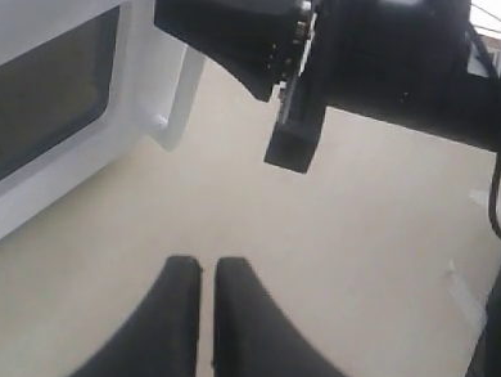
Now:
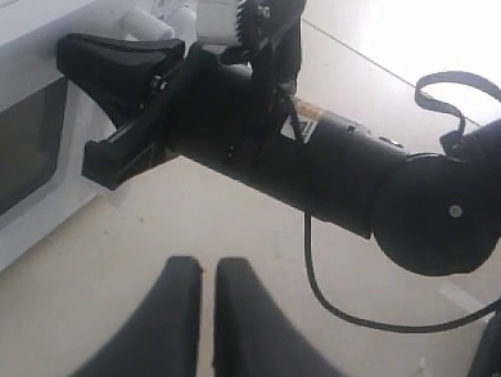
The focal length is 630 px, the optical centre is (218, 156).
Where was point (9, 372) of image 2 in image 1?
[44, 281]
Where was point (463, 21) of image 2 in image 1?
out of view
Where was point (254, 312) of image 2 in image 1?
on the gripper
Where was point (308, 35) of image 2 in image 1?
out of view
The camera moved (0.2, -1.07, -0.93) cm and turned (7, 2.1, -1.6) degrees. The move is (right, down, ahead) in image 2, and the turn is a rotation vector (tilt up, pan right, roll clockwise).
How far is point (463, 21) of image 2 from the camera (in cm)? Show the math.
In image 1: out of view, so can't triangulate
Estimated depth ≈ 107.2 cm
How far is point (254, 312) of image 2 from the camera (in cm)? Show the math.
In image 1: it moves with the camera, so can't triangulate
Estimated depth ≈ 9.3 cm
